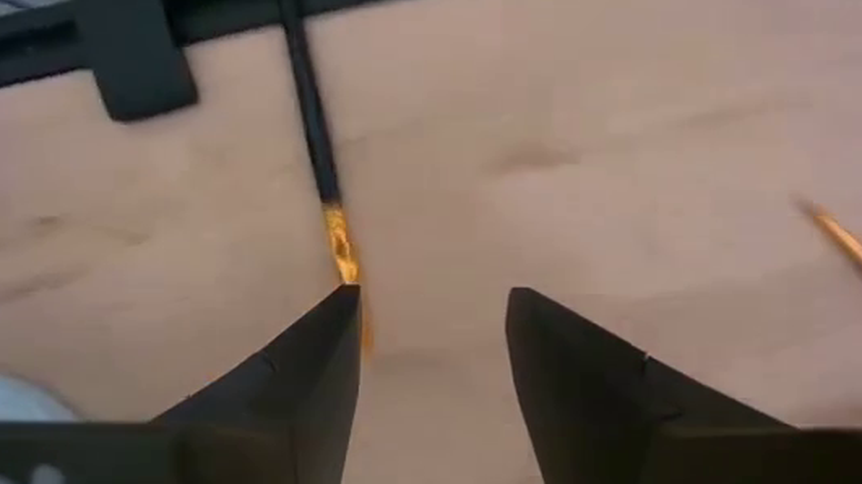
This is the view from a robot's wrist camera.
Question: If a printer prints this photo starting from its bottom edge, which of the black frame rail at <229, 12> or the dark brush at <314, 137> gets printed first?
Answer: the dark brush

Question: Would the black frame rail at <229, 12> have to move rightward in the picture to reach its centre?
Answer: yes

